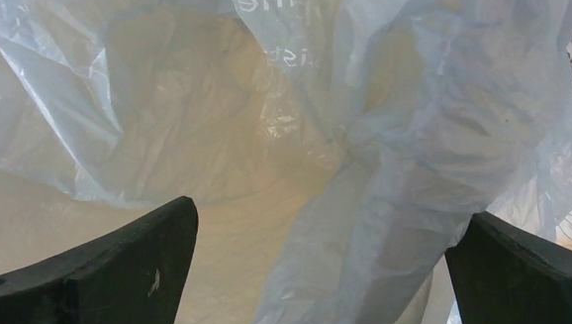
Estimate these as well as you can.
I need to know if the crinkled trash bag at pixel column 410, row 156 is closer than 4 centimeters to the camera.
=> No
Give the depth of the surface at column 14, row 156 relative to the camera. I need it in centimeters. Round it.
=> Its depth is about 24 centimeters.
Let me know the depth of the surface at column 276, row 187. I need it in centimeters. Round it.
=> I'd estimate 30 centimeters.
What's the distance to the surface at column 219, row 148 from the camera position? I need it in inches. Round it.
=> 11 inches.
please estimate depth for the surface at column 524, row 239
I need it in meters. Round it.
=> Maybe 0.10 meters.
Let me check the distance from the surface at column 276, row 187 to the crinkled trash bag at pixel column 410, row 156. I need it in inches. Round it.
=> It comes to 8 inches.
